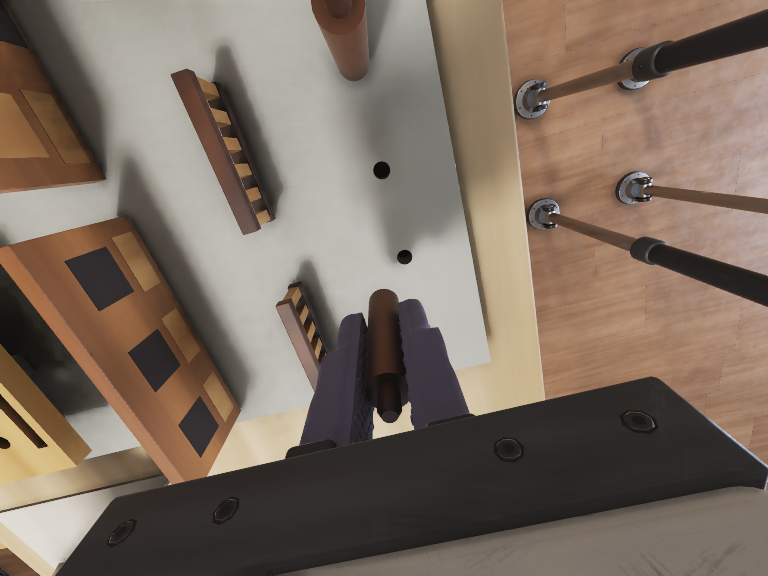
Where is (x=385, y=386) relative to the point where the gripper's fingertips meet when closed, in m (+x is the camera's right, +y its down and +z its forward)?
(0.000, 0.015, -0.046)

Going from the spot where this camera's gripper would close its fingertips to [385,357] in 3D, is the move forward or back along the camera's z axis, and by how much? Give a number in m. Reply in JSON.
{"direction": "back", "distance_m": 0.038}

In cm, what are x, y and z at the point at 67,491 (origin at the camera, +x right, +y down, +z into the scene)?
(-29.0, 18.7, 29.9)

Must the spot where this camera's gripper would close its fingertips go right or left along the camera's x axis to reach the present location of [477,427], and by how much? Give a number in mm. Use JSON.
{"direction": "right", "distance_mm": 16}

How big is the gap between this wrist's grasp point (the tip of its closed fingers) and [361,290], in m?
0.06

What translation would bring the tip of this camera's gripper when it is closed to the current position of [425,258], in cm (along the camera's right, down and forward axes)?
(2.5, -3.5, 4.9)

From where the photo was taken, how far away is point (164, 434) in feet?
0.56

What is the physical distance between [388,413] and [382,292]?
0.251ft

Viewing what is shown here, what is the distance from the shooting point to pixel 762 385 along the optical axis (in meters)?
1.33

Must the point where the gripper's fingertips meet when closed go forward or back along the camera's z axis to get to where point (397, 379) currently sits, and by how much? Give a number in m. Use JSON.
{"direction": "back", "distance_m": 0.044}

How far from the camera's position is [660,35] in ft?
2.85

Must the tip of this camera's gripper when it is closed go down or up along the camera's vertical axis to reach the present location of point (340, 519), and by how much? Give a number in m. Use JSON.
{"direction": "down", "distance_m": 0.019}

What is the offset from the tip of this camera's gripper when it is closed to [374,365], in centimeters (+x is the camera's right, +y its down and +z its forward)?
(-0.4, 0.9, -4.0)

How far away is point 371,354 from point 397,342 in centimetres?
1.2

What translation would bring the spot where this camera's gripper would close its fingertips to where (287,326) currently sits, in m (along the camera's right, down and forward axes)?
(-0.054, 0.004, 0.028)

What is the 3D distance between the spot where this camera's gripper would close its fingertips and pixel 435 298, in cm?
6.8

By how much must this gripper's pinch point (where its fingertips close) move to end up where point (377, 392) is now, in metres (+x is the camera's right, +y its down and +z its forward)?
(-0.003, 0.017, -0.045)

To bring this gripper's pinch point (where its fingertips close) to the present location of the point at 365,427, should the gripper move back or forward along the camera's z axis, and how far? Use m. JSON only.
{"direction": "back", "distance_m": 0.054}

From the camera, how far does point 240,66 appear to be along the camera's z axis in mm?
160
